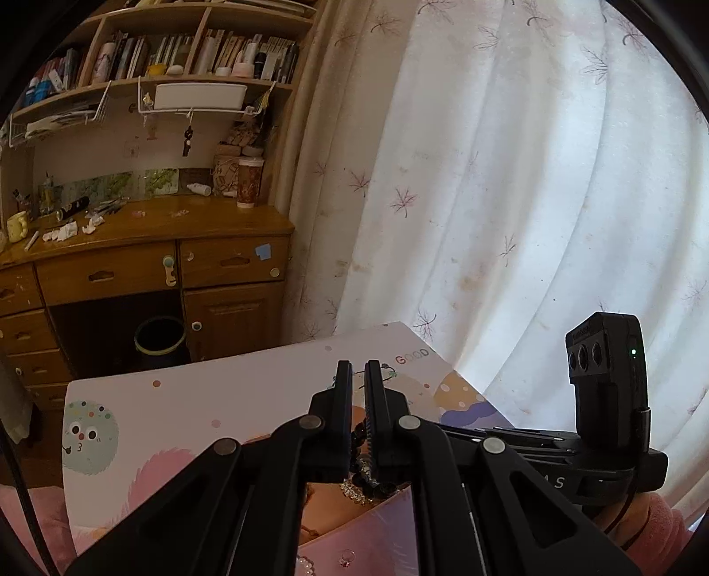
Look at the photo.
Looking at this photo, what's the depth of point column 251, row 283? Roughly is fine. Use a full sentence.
Along the camera's viewing axis, point column 251, row 283 is 80 centimeters out.
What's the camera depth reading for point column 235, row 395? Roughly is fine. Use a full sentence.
Judging by eye, point column 235, row 395 is 34 centimeters from the camera.
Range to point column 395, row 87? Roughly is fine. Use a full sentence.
The camera sees point column 395, row 87 at a depth of 39 centimeters.
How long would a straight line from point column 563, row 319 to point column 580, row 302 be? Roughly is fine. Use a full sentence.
In the real scene, point column 563, row 319 and point column 580, row 302 are separated by 4 centimeters, point to point.
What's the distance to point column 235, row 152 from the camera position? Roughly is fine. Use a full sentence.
The picture puts point column 235, row 152 at a depth of 89 centimeters.
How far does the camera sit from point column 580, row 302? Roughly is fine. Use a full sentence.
The distance from the camera to point column 580, row 302 comes out to 28 centimeters.
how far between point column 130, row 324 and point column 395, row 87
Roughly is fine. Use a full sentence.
Measured point to point, point column 130, row 324 and point column 395, row 87 are 125 centimeters apart.
